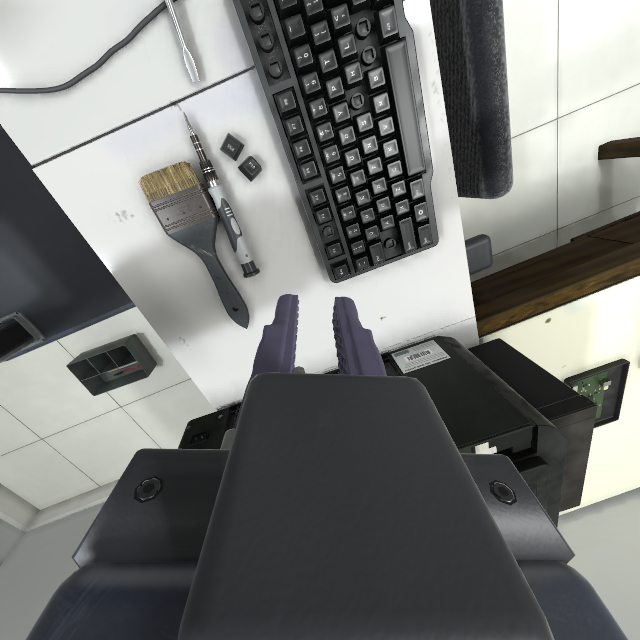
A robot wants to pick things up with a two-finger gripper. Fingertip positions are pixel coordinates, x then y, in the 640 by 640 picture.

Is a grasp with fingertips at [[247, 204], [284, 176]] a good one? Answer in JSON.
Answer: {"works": false, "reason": "misses"}

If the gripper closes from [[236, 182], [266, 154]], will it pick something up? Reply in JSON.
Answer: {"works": true}

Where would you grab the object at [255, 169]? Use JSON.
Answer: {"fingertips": [[237, 183], [265, 152]]}

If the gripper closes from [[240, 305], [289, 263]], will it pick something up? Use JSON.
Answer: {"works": false, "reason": "slips"}

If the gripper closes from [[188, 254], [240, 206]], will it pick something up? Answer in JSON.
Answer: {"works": true}

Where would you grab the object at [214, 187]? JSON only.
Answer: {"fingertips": [[171, 247], [244, 213]]}

